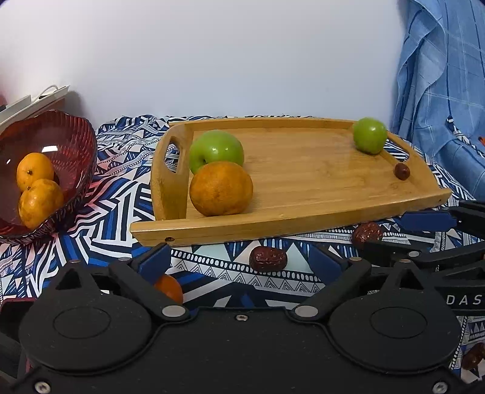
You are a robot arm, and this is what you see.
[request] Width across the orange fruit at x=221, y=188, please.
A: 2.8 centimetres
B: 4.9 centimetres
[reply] B
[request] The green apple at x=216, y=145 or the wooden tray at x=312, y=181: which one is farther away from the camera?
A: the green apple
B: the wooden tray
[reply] B
